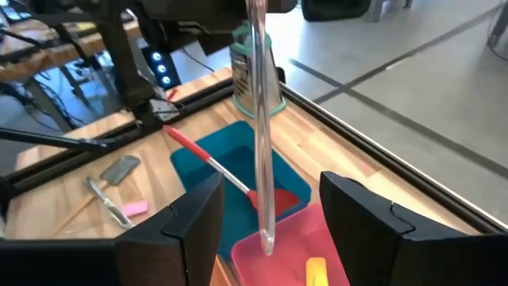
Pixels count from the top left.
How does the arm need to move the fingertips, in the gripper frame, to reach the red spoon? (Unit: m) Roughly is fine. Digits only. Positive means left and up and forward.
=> -0.05, -0.21, 0.31
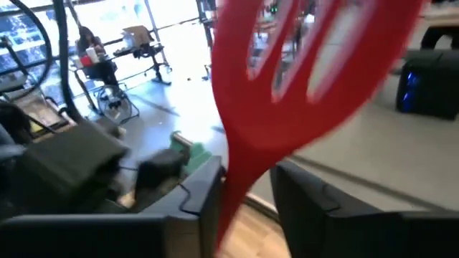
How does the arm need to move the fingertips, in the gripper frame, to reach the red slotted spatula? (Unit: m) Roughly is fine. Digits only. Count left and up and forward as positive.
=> -0.01, 0.03, -0.02
